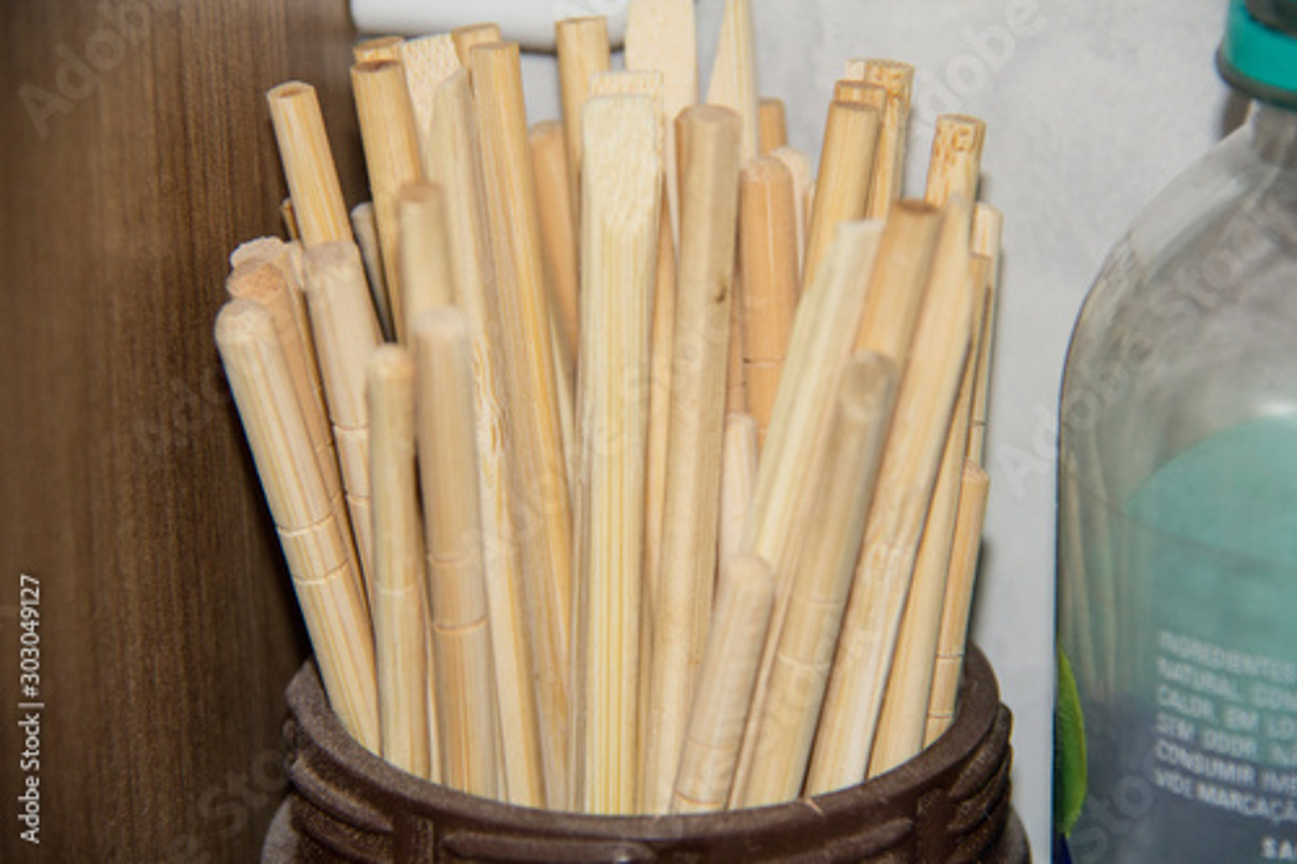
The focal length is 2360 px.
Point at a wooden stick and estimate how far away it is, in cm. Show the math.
Position in the image: (527, 387)
Edge pixels: (496, 45), (564, 803)
Size in pixels = √((564 - 496)² + (803 - 45)²) = 761 px
Actual size ≈ 9.7 cm
Depth = focal length × actual size / size in pixels = 2360 × 9.7 / 761 = 30.1 cm
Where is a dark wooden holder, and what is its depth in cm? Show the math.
Position in the image: (538, 836)
Edge pixels: (278, 816), (1005, 805)
Size in pixels = √((1005 - 278)² + (816 - 805)²) = 727 px
Actual size ≈ 8.5 cm
Depth = focal length × actual size / size in pixels = 2360 × 8.5 / 727 = 27.6 cm
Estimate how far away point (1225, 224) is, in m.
0.31
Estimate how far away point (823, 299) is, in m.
0.27
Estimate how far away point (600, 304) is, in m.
0.28
